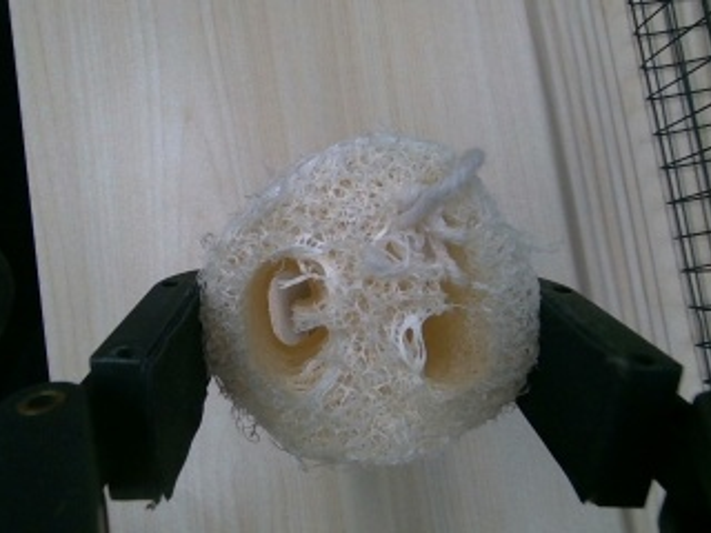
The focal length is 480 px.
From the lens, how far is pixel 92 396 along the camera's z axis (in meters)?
0.061

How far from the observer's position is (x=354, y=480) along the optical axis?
0.183 meters

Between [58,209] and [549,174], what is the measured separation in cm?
19.6

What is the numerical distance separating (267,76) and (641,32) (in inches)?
5.78

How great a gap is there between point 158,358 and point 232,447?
13.3 cm

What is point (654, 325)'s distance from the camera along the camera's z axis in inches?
7.49

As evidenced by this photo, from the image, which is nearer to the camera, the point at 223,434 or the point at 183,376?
the point at 183,376

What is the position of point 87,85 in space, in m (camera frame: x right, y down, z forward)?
(-0.111, -0.076, 0.190)

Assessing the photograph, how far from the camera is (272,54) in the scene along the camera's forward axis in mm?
193

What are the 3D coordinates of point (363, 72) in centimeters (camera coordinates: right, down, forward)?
(0.3, -7.8, 19.4)

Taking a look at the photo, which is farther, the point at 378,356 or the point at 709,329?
the point at 709,329

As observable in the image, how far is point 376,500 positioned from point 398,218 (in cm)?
14.6

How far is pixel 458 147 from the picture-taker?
193mm

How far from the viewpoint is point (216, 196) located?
7.42 inches

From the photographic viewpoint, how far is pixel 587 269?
0.191 m

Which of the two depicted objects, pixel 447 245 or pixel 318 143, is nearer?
pixel 447 245

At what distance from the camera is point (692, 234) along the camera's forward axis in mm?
192

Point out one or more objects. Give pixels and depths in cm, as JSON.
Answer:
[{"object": "loofah", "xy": [372, 300], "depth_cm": 7.3}]
